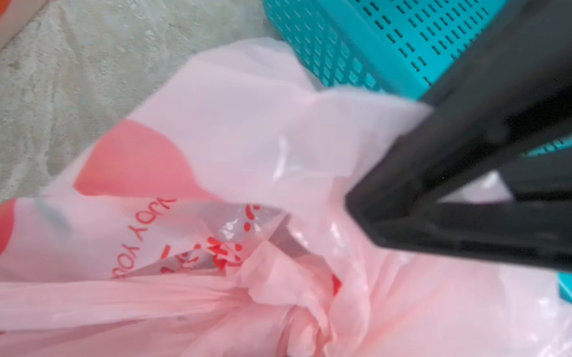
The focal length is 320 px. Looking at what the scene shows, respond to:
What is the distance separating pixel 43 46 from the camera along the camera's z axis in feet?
0.76

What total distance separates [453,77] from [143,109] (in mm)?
59

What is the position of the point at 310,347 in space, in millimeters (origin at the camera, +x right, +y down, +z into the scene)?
(7, 46, 92)

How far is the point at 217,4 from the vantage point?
10.20 inches

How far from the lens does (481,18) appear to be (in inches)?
11.23

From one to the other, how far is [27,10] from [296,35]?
7.22 inches

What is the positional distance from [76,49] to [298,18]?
0.520 ft

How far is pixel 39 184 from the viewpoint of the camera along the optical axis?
208mm

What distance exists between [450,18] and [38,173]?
0.34m

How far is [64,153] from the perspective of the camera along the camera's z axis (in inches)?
8.41

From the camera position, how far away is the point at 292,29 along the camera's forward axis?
22.4 centimetres

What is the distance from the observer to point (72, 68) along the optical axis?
23.0cm

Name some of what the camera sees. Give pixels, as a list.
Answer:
- knot [307,318]

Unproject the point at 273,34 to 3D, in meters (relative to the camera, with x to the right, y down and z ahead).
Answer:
(-0.010, -0.106, 0.258)

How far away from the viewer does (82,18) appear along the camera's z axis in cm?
24.1
